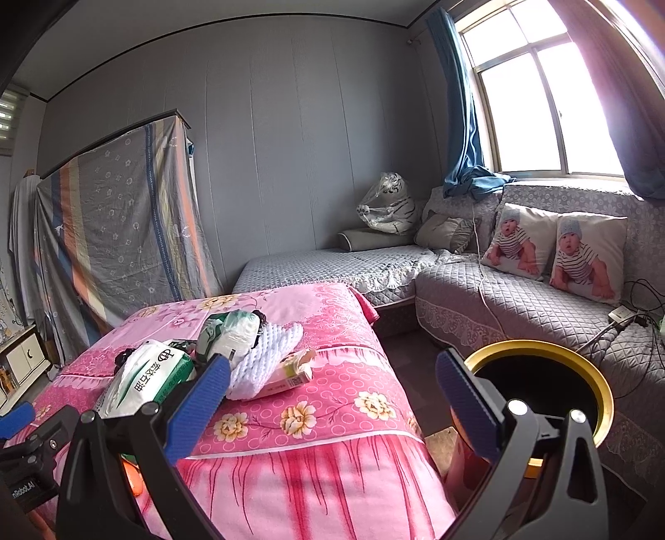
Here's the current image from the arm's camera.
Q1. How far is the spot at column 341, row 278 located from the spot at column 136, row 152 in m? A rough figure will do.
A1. Roughly 1.56 m.

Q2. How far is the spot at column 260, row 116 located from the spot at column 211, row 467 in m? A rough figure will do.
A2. Roughly 2.28 m.

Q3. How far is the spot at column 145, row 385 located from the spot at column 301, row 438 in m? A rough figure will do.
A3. Roughly 0.18 m.

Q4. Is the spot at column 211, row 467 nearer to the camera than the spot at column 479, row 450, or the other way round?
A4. The spot at column 479, row 450, by the look of it.

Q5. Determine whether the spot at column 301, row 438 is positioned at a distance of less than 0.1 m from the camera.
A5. No.

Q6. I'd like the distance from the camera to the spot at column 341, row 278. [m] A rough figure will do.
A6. About 1.24 m.

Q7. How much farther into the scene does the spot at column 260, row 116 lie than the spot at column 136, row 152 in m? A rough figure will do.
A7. Close to 0.62 m.

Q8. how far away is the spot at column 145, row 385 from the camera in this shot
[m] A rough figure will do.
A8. About 0.21 m.

